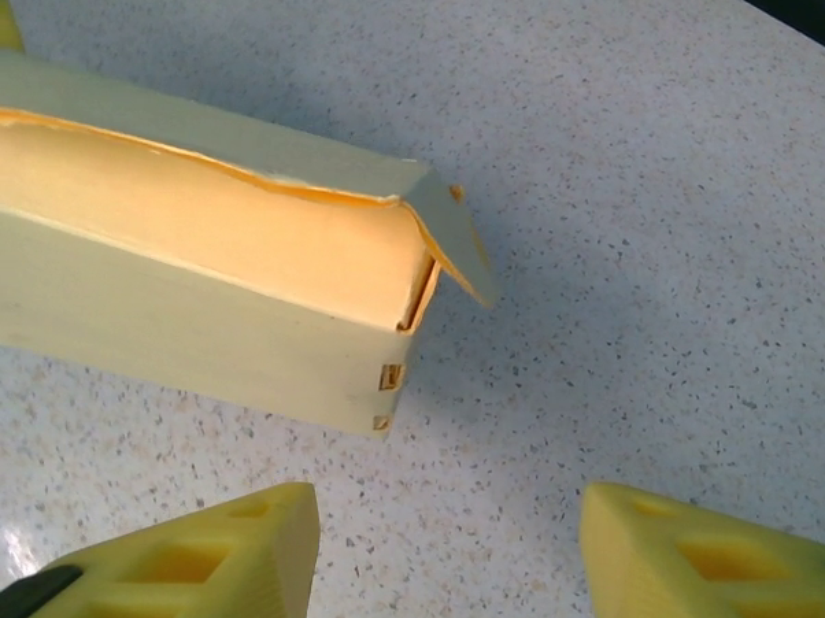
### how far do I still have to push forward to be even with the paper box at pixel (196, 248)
Around 3.0 centimeters to go.

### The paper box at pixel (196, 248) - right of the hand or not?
No.

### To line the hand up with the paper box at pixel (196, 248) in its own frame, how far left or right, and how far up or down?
Move the gripper 4.9 centimeters left and 3.7 centimeters up.

